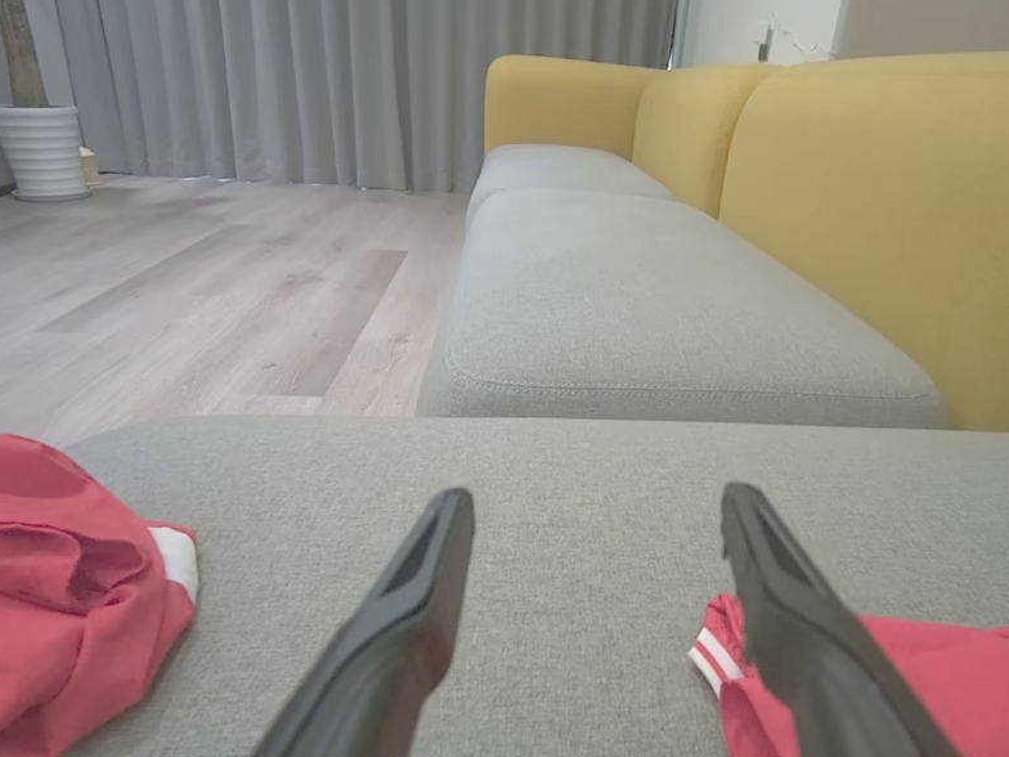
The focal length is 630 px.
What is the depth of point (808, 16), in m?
1.77
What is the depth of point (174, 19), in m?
3.00
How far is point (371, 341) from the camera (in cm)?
152.8
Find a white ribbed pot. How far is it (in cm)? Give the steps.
Position in the image: (35, 129)
Opposite edges: (7, 156), (78, 145)
Apparent size = sqrt((78 - 7)**2 + (156 - 145)**2) = 72 px
Physical size ~ 27.6 cm
Depth = focal length * physical size / apparent size = 630 * 27.6 / 72 = 241.5 cm
